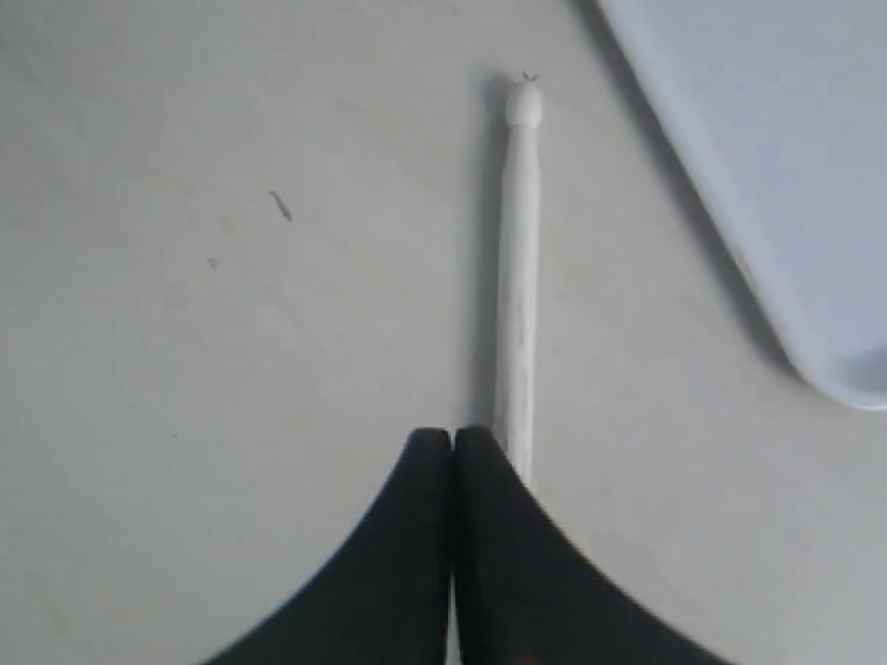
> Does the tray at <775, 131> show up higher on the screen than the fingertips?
Yes.
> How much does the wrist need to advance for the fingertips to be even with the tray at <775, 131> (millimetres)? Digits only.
194
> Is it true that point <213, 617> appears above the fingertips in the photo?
No.
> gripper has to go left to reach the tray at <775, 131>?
No.
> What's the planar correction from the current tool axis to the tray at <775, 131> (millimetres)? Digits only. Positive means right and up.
(132, 26)
